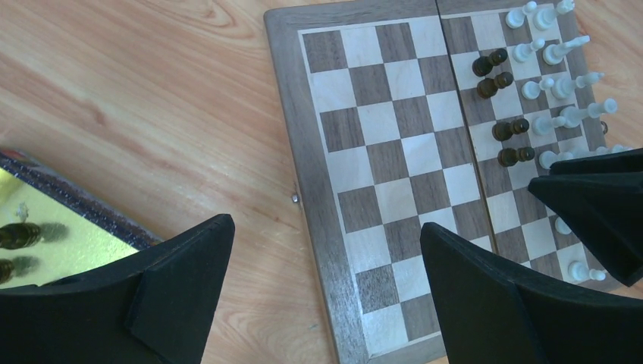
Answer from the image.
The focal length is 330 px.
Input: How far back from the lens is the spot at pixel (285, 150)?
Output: 10 inches.
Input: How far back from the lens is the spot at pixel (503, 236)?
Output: 11 inches.
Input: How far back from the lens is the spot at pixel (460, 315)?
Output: 4 inches.
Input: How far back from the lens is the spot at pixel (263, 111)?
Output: 10 inches.
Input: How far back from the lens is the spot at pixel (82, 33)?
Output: 9 inches.
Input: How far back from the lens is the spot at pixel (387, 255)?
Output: 10 inches.
